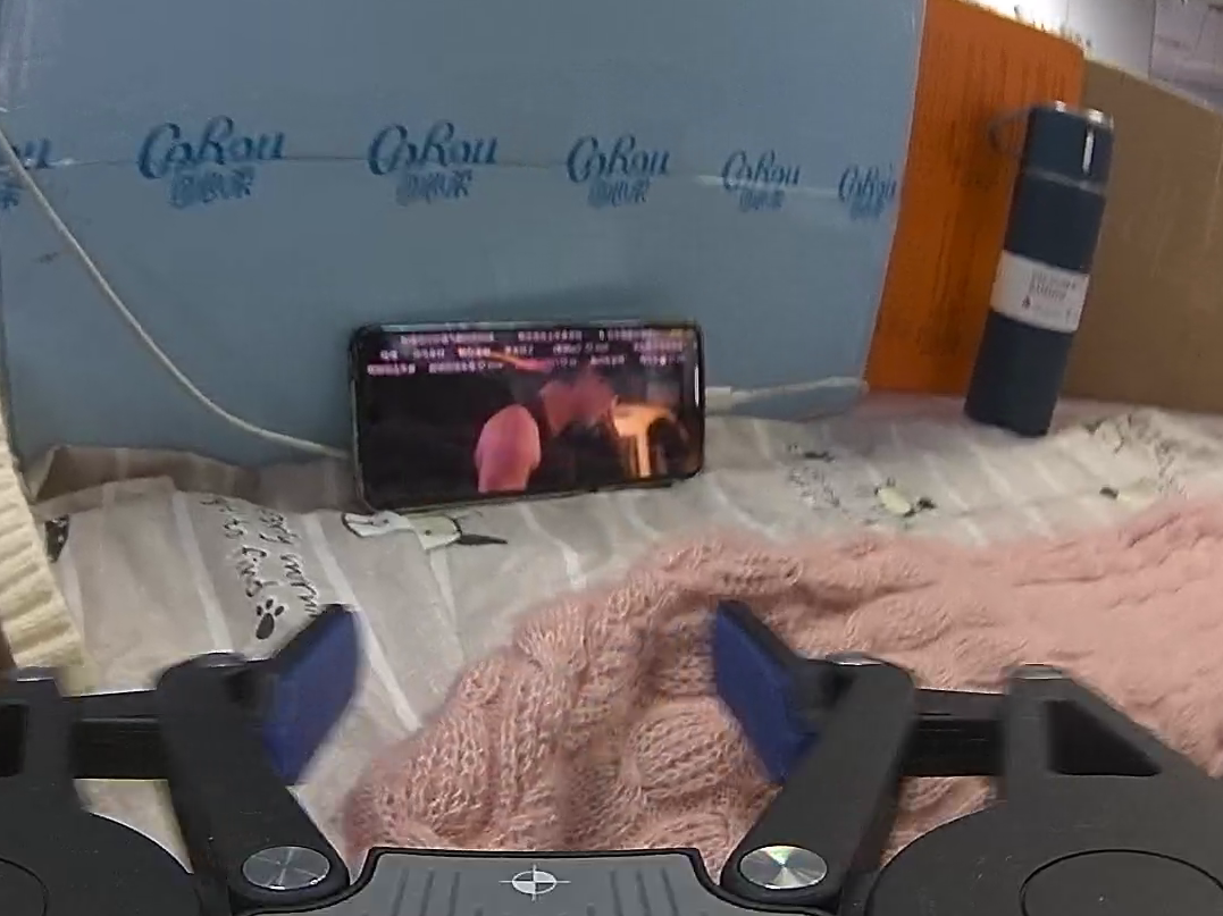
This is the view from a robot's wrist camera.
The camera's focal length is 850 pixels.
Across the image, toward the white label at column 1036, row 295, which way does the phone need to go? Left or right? Right
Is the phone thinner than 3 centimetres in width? No
